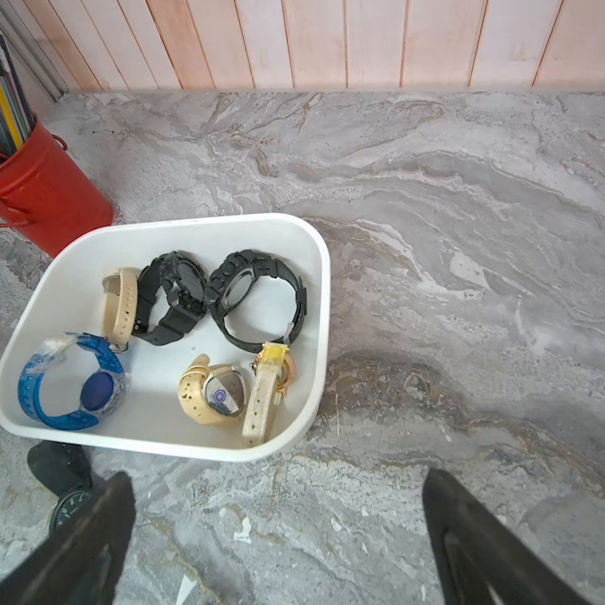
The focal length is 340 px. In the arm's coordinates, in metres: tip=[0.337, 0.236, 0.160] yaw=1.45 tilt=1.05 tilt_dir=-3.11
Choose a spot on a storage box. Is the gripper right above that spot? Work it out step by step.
Storage box: pixel (185, 223)
Where the gripper would land: (341, 513)
Error right in the image ≈ -0.111 m
Error up in the image ≈ 0.197 m
Image right, in the arm's axes = (cos(yaw), sin(yaw)) = (cos(1.45), sin(1.45)) = (0.121, 0.993)
Image up, in the arm's axes = (-sin(yaw), cos(yaw)) = (-0.993, 0.121)
Move = error right * image right + error up * image up = -0.111 * (0.121, 0.993) + 0.197 * (-0.993, 0.121) = (-0.209, -0.086) m
New position = tip + move = (0.337, 0.236) + (-0.209, -0.086) = (0.128, 0.150) m
Length of the move = sqrt((-0.209)^2 + (-0.086)^2) = 0.226 m
Lined up (within 0.02 m)? 0.226 >= 0.02, so no
